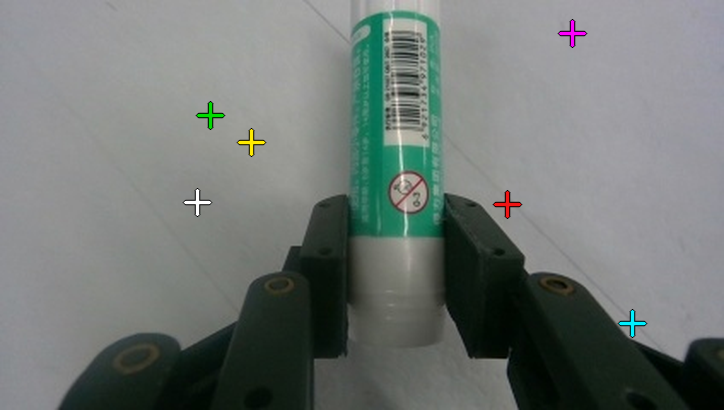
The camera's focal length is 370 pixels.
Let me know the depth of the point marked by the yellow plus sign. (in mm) Roughly 131 millimetres
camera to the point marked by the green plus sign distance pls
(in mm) Roughly 133 millimetres
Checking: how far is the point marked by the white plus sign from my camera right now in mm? Roughly 129 millimetres
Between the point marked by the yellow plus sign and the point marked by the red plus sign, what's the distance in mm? Roughly 91 millimetres
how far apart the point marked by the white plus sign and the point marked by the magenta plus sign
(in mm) Roughly 146 millimetres
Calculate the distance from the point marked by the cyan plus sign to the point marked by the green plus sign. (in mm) Roughly 159 millimetres
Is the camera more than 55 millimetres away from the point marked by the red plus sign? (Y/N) Y
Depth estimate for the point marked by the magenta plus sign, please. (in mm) Roughly 132 millimetres
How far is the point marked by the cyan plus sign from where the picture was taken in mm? Roughly 119 millimetres
